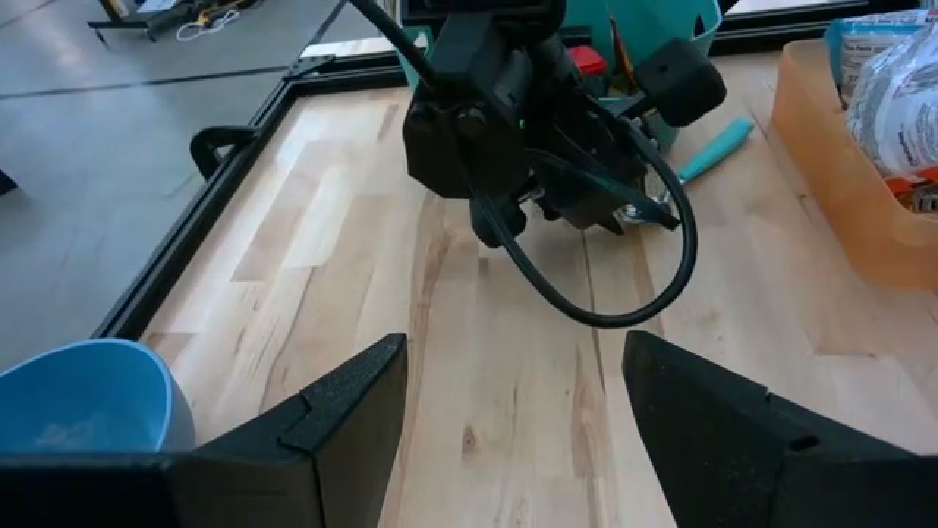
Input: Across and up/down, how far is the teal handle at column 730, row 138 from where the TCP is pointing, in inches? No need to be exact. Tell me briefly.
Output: Roughly 9in to the right and 1in up.
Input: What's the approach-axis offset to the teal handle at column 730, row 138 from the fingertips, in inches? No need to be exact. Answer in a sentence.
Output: I'd say 14in.
